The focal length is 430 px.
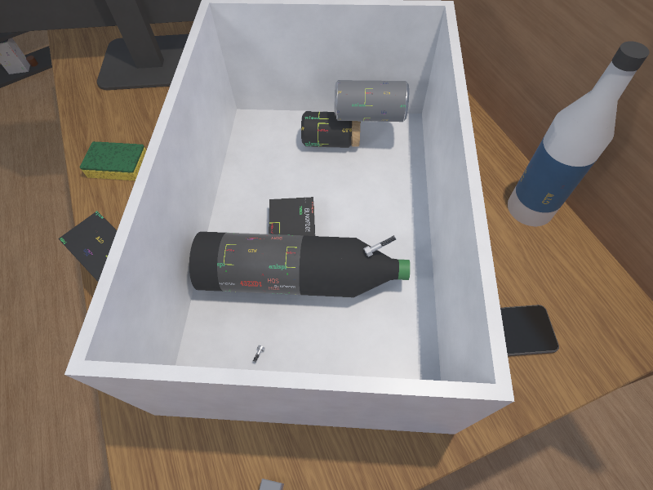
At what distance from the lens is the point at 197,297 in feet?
2.171

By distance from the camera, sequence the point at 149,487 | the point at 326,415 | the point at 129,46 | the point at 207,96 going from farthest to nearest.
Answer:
the point at 129,46 > the point at 207,96 > the point at 149,487 > the point at 326,415

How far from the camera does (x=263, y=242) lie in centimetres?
60.8

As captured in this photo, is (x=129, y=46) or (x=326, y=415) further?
(x=129, y=46)

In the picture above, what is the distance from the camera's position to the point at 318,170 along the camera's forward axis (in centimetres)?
78.5

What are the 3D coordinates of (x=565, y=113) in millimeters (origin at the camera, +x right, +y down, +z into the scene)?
(315, -174, 565)

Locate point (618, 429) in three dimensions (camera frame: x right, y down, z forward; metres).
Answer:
(0.810, 0.511, 1.191)

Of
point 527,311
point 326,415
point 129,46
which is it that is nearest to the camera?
point 326,415

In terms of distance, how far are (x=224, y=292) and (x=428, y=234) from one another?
0.343 meters

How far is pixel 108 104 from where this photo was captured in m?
0.892

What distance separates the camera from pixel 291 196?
29.77 inches

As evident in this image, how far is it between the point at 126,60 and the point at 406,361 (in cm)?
86.8

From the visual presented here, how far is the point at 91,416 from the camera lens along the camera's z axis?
1242 millimetres

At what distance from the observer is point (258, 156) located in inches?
31.72

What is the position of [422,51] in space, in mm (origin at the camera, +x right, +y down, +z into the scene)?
(164, -331, 735)

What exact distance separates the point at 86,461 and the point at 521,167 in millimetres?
1319

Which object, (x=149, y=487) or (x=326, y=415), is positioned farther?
(x=149, y=487)

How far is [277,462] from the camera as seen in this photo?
1.791 ft

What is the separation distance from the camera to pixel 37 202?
5.395 ft

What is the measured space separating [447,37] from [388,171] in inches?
9.26

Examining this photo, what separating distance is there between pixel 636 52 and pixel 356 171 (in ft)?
1.405

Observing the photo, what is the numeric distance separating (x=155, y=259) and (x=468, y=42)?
27.64 inches

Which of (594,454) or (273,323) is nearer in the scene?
(273,323)
